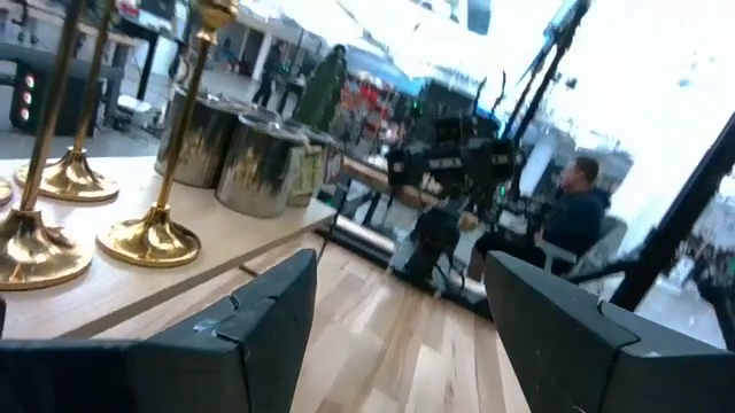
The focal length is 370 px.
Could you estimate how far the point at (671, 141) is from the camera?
~230.2 centimeters
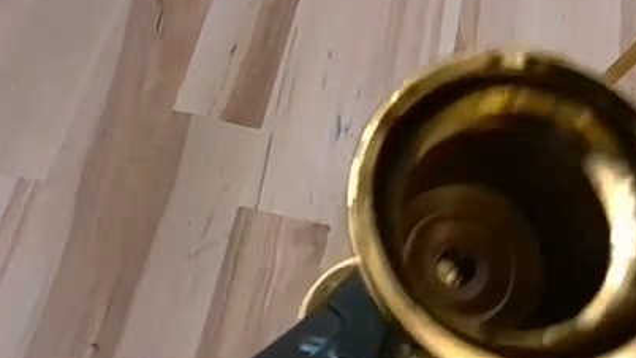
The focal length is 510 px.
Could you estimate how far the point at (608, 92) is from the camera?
~6.5 centimeters
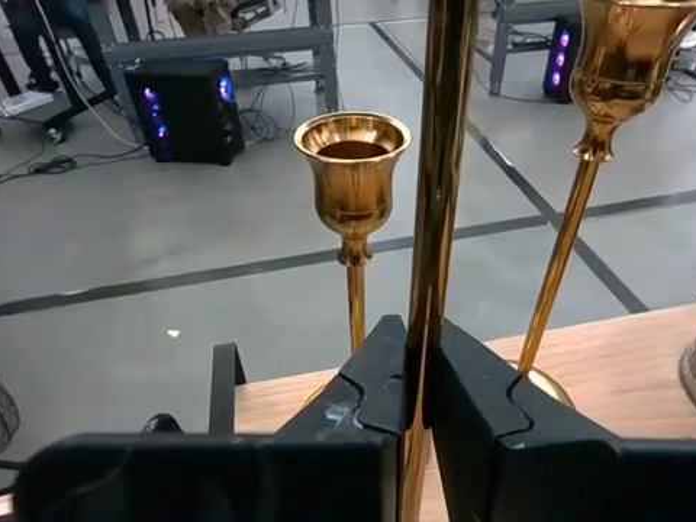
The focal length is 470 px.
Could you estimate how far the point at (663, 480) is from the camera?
~3.4 centimeters
